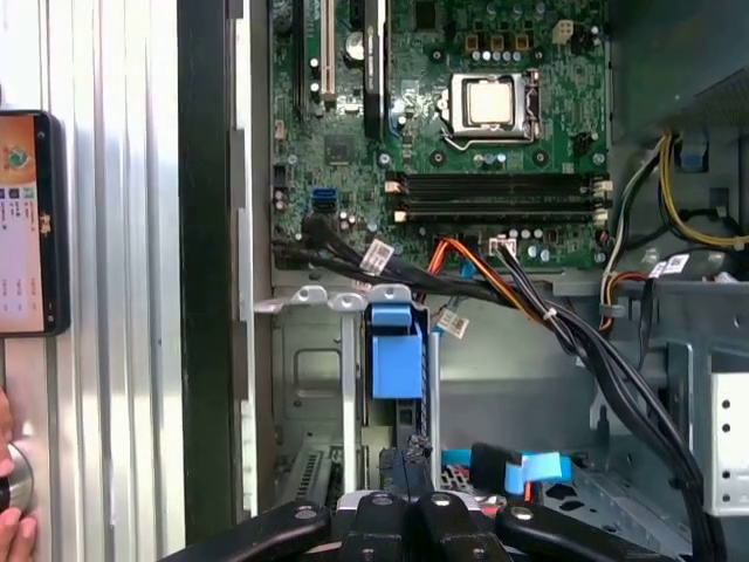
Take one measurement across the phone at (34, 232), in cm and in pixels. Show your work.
Physical span ≈ 16.5 cm
Edge pixels: (34, 110), (34, 335)
Apparent span = 335 - 110 = 225 px
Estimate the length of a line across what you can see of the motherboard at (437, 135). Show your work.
Physical span ≈ 24.4 cm
Edge pixels: (273, 135), (606, 135)
Apparent span = 606 - 273 = 333 px
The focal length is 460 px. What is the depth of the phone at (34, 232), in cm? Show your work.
Distance from the camera = focal length * physical span / apparent span = 460 * 16.5 / 225 = 33.7 cm
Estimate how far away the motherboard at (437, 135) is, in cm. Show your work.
Distance from the camera = focal length * physical span / apparent span = 460 * 24.4 / 333 = 33.7 cm
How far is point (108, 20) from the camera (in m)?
0.348
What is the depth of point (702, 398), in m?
0.199
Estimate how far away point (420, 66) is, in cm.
33.6
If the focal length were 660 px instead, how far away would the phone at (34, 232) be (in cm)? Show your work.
Distance from the camera = focal length * physical span / apparent span = 660 * 16.5 / 225 = 48.4 cm
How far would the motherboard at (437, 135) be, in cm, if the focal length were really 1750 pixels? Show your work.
Distance from the camera = focal length * physical span / apparent span = 1750 * 24.4 / 333 = 128.2 cm
